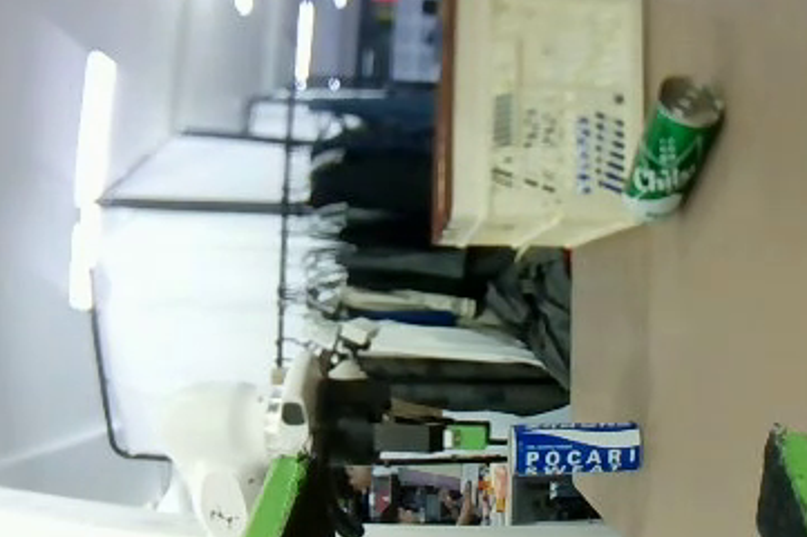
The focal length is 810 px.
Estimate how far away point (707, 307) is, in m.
0.640
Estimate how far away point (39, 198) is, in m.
2.640
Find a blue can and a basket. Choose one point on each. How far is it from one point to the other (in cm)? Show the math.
Blue can: at (542, 448), depth ~ 79.4 cm
Basket: at (546, 66), depth ~ 81.1 cm
Gap in the image plane ~ 38.4 cm
Depth gap = 81.1 - 79.4 = 1.7 cm
Straight-line distance = sqrt(gap in the image plane**2 + depth gap**2) = sqrt(38.4**2 + 1.7**2) = 38.4 cm
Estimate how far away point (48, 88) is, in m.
2.692
